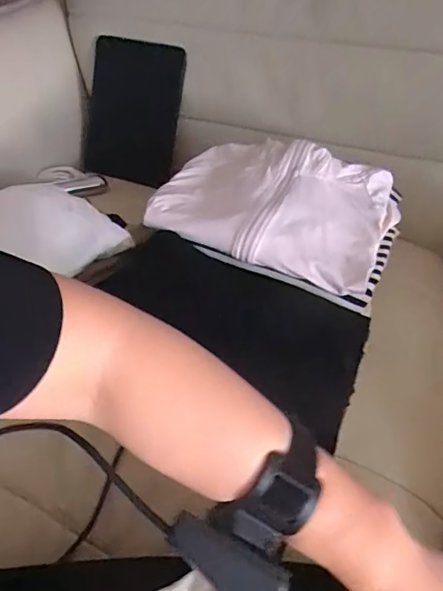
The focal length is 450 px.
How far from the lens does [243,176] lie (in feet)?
1.978

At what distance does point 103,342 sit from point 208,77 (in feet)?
3.150

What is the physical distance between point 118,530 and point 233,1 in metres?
0.841

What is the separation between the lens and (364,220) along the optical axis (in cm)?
56.4

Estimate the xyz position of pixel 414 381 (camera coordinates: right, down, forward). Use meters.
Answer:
(0.235, 0.105, 0.546)

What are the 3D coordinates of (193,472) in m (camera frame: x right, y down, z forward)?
(-0.016, 0.098, 0.250)

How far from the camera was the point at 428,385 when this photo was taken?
55.0 centimetres

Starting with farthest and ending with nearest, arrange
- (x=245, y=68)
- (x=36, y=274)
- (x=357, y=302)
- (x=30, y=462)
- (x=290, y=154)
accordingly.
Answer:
(x=245, y=68)
(x=290, y=154)
(x=357, y=302)
(x=30, y=462)
(x=36, y=274)

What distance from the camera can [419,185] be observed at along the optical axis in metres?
0.813

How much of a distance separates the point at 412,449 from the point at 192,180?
1.413 feet

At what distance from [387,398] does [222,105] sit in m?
0.889

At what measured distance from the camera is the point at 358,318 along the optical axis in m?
0.516

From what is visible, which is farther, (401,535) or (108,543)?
(108,543)

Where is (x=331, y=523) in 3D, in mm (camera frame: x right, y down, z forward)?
(60, 126, 248)

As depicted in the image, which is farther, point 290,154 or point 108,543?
point 290,154

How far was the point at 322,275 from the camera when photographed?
517 millimetres

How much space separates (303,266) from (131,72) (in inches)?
23.32

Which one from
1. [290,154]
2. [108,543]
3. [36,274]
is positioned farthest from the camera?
[290,154]

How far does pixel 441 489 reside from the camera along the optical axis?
1.511 feet

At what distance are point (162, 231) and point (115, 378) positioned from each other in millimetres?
357

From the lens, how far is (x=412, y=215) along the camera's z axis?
841mm

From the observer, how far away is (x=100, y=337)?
22.4 cm

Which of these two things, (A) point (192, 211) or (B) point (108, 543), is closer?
(B) point (108, 543)
